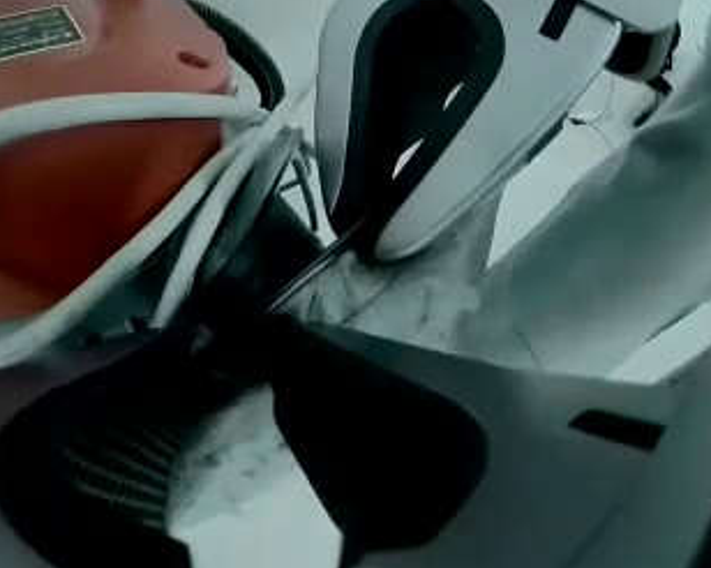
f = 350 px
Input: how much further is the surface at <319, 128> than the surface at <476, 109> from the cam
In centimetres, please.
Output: The surface at <319, 128> is 2.1 cm farther back.
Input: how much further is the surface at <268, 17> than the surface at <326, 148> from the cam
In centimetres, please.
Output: The surface at <268, 17> is 28.1 cm farther back.
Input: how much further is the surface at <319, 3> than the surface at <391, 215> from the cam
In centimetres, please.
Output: The surface at <319, 3> is 36.1 cm farther back.
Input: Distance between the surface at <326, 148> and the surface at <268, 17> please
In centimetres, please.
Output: approx 44.8 cm
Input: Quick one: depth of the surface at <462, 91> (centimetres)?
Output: I'd estimate 10.0 cm.
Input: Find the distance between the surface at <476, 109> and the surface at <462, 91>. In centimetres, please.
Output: ~0.8 cm
